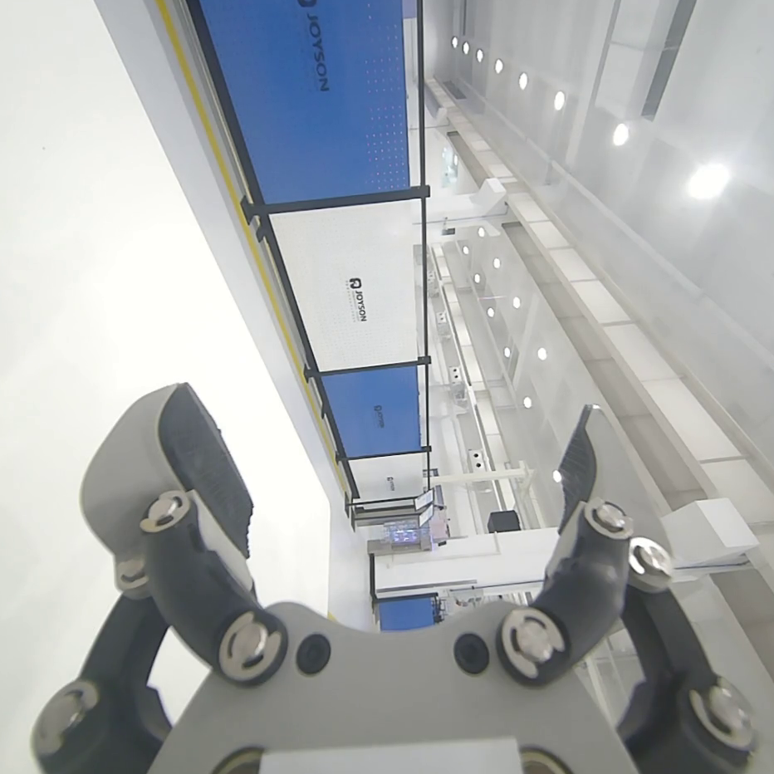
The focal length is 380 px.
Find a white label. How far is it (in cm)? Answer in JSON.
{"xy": [459, 769], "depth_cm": 4.8}
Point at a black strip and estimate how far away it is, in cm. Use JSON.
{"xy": [404, 193], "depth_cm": 213.4}
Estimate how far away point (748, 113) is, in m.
2.563
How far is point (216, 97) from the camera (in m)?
1.870
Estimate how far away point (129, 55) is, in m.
1.272
